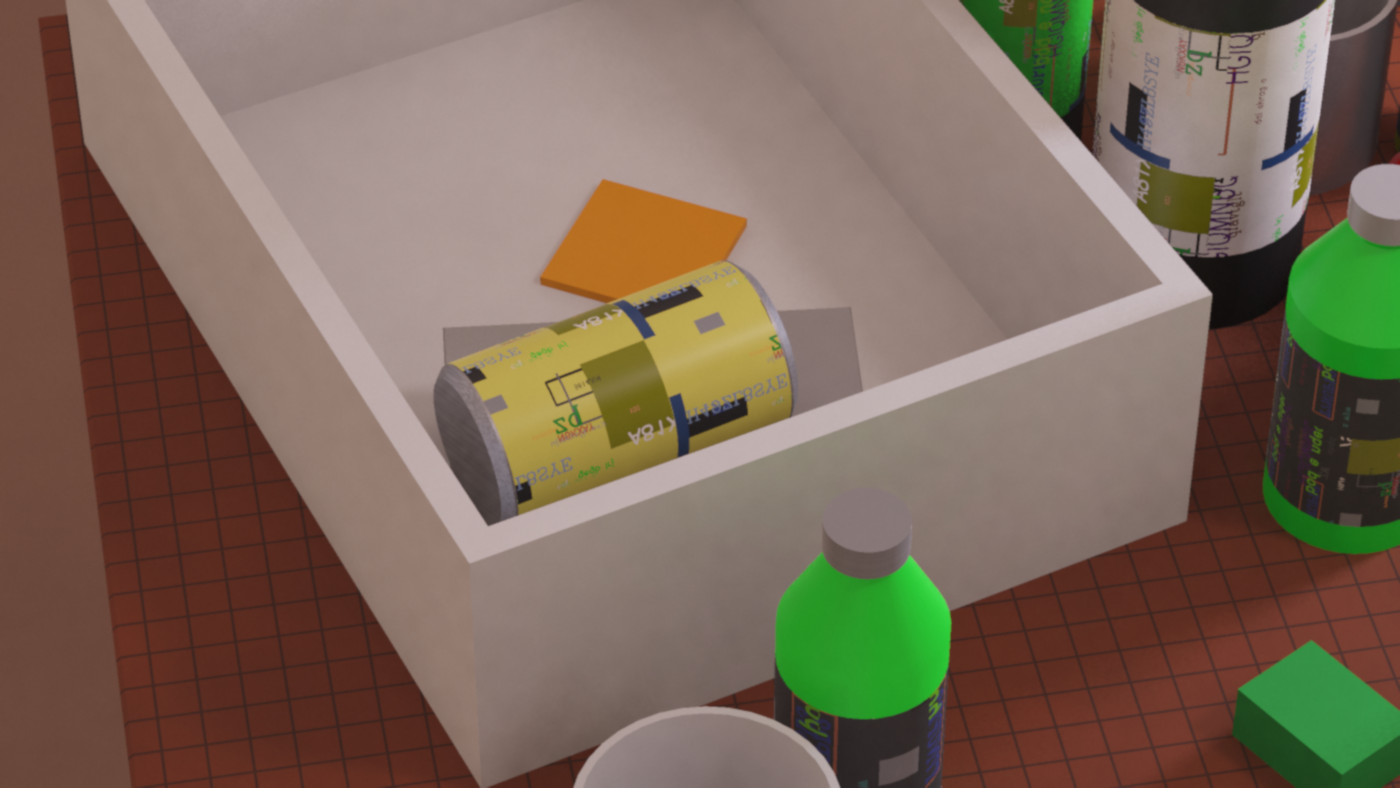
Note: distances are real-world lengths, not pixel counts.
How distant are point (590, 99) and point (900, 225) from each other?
0.152 meters

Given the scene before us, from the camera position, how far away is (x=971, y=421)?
157.7 centimetres

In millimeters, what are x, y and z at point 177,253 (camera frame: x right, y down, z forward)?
(-210, -56, 1747)

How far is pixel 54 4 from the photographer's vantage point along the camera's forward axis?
309.9 centimetres

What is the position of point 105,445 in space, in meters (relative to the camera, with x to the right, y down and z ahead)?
(-0.234, 0.020, 1.708)

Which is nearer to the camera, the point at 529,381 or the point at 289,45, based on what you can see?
the point at 529,381

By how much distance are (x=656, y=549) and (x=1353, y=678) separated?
0.863ft

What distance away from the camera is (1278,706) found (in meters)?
1.577

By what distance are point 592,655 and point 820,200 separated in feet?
1.027

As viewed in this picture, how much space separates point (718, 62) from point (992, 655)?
1.166ft

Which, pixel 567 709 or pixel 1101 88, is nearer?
pixel 567 709

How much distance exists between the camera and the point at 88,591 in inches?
105.96

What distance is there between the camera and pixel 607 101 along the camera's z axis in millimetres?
1852

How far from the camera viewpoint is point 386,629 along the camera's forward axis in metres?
1.634

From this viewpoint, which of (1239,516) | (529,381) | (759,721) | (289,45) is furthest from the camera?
(289,45)

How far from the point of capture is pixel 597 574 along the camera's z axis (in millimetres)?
1534

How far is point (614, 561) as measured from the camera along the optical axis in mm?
1534

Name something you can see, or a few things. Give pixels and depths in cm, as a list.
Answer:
- can (615, 391): 157.3 cm
- bottle (866, 649): 146.1 cm
